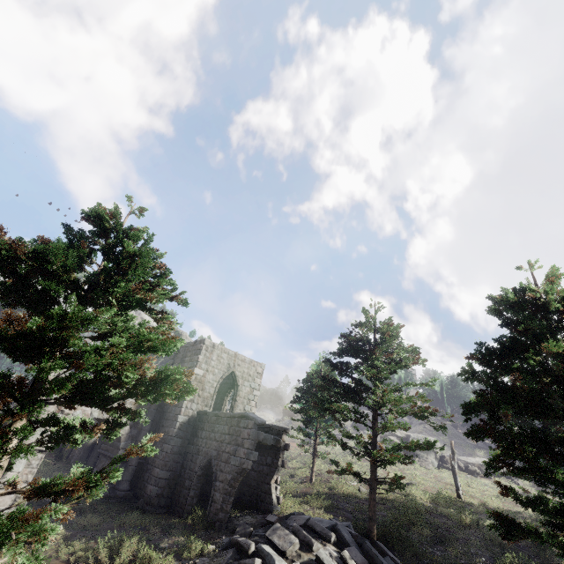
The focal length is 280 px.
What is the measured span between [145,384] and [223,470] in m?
10.7

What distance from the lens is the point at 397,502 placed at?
18.3 meters

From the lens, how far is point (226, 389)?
24484 mm

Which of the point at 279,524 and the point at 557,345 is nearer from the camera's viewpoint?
the point at 557,345

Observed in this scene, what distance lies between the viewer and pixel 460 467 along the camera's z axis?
3891cm

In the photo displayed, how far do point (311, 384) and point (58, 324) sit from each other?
21.8 meters

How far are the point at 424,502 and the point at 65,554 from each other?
21.5 metres

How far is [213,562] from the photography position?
33.2 ft

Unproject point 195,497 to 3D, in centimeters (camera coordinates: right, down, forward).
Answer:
(-460, 1141, 1493)

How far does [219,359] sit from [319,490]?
437 inches

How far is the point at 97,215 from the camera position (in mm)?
7043

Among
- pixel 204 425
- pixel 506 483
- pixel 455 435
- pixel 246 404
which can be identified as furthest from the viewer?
pixel 455 435

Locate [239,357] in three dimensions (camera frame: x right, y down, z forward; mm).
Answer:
(-3289, 5799, 21703)

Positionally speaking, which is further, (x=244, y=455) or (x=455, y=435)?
(x=455, y=435)

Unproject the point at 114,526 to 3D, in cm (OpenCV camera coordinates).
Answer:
(-770, 1122, 1294)

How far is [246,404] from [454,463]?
19301 mm

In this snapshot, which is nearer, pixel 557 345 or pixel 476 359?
pixel 557 345

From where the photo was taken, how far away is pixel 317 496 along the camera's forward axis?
60.9 ft

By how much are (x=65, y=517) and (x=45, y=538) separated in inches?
29.5

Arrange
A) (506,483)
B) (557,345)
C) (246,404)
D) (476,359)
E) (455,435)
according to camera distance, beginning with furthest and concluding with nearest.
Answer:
1. (455,435)
2. (506,483)
3. (246,404)
4. (476,359)
5. (557,345)

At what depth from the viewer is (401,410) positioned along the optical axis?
13.6 m

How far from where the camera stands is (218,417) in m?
16.5

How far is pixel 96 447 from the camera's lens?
2114cm
